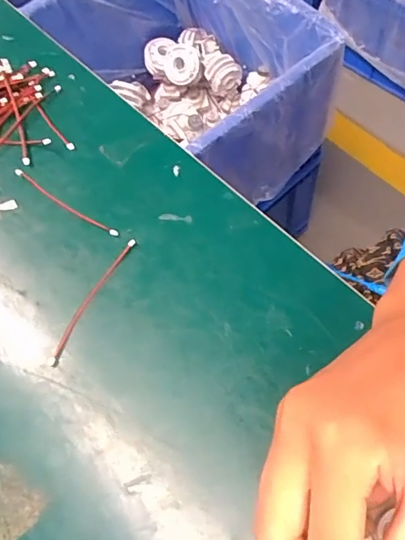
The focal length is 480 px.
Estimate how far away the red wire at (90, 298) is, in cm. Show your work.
Opposite edges: (132, 238), (49, 364)
True size ≈ 10.9 cm
Size in the image = √((132 - 49)² + (364 - 238)²) = 151 px
Distance = focal length × true size / size in the image = 480 × 10.9 / 151 = 34.6 cm
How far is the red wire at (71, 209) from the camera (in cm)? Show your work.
Opposite edges: (14, 171), (117, 236)
True size ≈ 9.7 cm
Size in the image = √((117 - 14)² + (236 - 171)²) = 122 px
Distance = focal length × true size / size in the image = 480 × 9.7 / 122 = 38.2 cm
